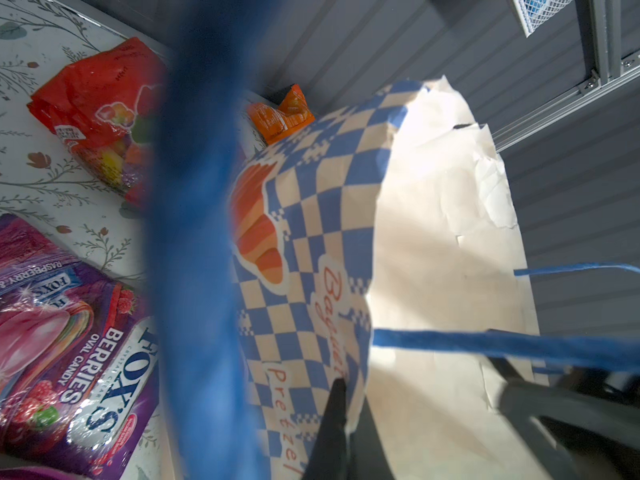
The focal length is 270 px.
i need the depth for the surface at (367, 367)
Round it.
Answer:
3in.
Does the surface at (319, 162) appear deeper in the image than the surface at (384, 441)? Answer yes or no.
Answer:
No.
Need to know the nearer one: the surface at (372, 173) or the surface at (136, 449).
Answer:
The surface at (372, 173).
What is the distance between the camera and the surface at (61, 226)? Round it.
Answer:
11in.
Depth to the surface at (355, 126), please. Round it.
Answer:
4in.
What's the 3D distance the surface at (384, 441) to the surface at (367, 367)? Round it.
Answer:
7in.
